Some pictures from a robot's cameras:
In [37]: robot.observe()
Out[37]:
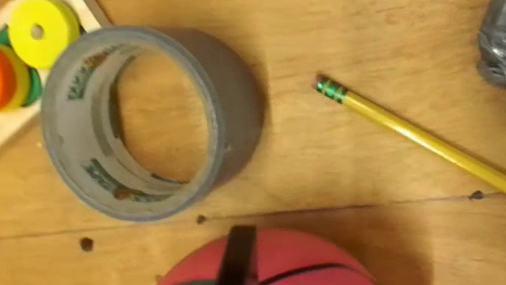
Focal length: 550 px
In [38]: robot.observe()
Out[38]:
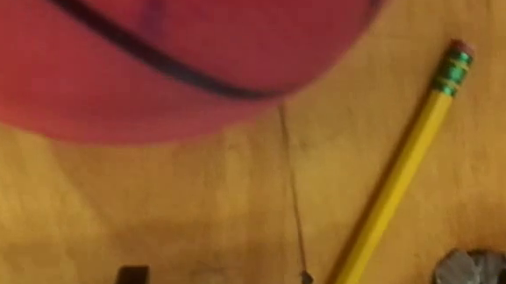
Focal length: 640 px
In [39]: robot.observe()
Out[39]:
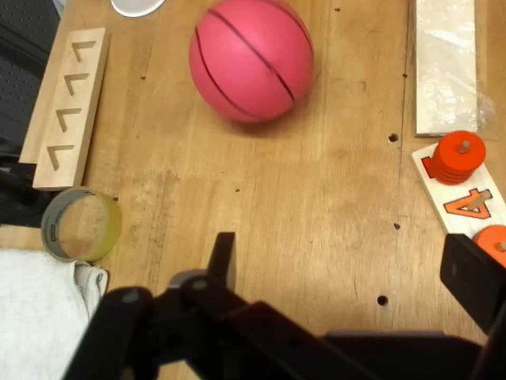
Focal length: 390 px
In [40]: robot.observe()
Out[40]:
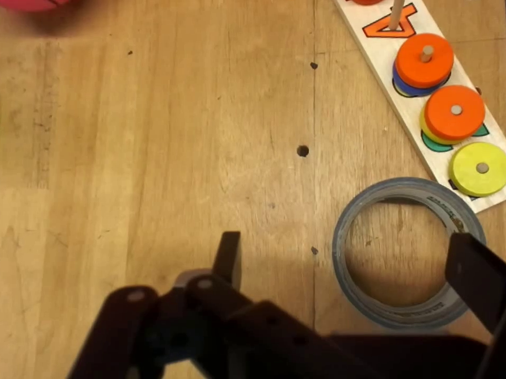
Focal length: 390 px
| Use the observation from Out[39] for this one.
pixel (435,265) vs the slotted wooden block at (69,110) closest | pixel (435,265) |
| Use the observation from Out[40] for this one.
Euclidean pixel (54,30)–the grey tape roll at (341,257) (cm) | 33.3 |
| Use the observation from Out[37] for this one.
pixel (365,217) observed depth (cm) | 27.1 |
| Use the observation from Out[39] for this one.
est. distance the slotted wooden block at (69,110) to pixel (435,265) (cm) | 43.2 |
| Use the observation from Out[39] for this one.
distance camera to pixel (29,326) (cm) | 40.8 |
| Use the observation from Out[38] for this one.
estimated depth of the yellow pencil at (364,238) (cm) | 22.1 |
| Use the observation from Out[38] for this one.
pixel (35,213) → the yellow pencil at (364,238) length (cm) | 10.9 |
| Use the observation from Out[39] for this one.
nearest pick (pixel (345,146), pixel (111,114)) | pixel (345,146) |
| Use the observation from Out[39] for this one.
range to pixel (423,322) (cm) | 33.0 |
